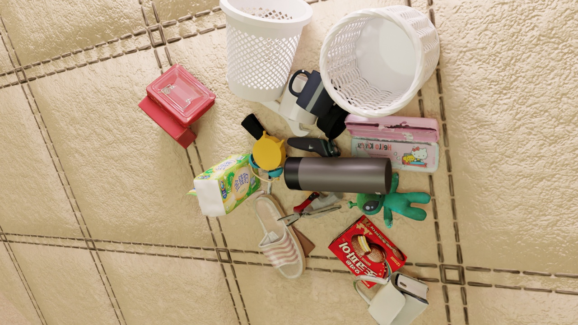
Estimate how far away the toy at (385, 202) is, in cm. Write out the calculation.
Opposite edges: (347, 204), (430, 196)
True size across the view ≈ 19.6 cm
Size in pixels = sqrt((430 - 347)^2 + (204 - 196)^2) = 83 px
Focal length ≈ 410 px
Distance = focal length * true size / size in pixels = 410 * 19.6 / 83 = 96.8 cm
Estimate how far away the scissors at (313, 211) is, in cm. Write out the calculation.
Opposite edges: (277, 219), (341, 197)
True size across the view ≈ 17.2 cm
Size in pixels = sqrt((341 - 277)^2 + (219 - 197)^2) = 68 px
Distance = focal length * true size / size in pixels = 410 * 17.2 / 68 = 103.7 cm
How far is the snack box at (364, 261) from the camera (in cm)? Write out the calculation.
Opposite edges: (345, 229), (390, 274)
True size across the view ≈ 16.5 cm
Size in pixels = sqrt((390 - 345)^2 + (274 - 229)^2) = 64 px
Distance = focal length * true size / size in pixels = 410 * 16.5 / 64 = 105.7 cm
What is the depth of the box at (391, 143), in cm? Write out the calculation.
Opposite edges: (351, 141), (439, 146)
True size across the view ≈ 19.8 cm
Size in pixels = sqrt((439 - 351)^2 + (146 - 141)^2) = 88 px
Distance = focal length * true size / size in pixels = 410 * 19.8 / 88 = 92.2 cm
